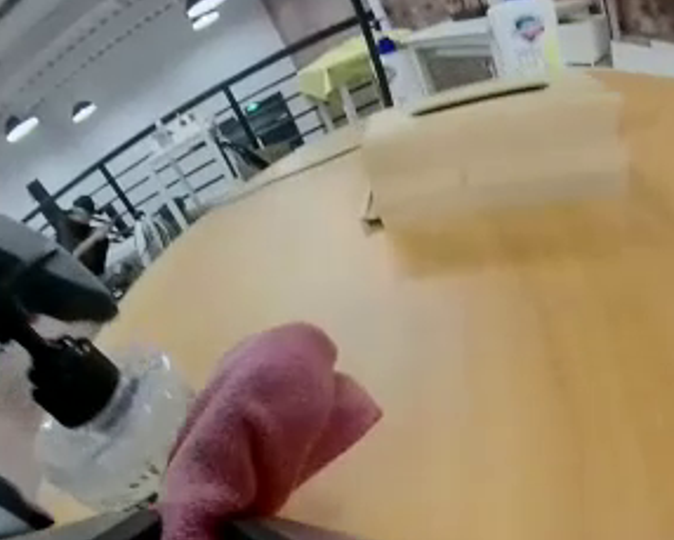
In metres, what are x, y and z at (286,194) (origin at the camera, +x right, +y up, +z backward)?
(-0.072, 0.114, -0.543)

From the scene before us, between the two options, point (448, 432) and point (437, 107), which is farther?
point (437, 107)

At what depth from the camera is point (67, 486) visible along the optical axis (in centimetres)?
8.3

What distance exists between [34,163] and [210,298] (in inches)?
190.05

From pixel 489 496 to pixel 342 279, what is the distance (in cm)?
20.9

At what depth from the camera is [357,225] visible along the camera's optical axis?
15.51 inches

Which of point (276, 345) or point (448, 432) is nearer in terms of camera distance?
point (276, 345)

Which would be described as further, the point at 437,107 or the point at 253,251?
the point at 253,251

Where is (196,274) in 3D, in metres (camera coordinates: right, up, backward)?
(-0.179, -0.002, -0.444)

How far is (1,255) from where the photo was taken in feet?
0.310

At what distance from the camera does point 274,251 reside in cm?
41.3

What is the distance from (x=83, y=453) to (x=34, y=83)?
532.8 cm

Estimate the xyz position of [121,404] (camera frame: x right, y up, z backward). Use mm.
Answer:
(-68, -43, -94)

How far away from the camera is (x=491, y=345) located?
0.224 m

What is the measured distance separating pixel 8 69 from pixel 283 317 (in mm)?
4985

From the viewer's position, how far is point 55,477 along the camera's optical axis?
8.2 cm

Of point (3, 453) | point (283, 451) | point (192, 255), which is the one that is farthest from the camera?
point (3, 453)

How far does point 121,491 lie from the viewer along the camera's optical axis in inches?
3.47

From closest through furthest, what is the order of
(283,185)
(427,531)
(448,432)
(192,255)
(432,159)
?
(427,531) < (448,432) < (432,159) < (192,255) < (283,185)

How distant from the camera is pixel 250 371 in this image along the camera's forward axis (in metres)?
0.105

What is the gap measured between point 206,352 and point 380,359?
159 millimetres

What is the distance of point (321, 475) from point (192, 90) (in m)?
4.849

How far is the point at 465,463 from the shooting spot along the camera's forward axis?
17.0cm
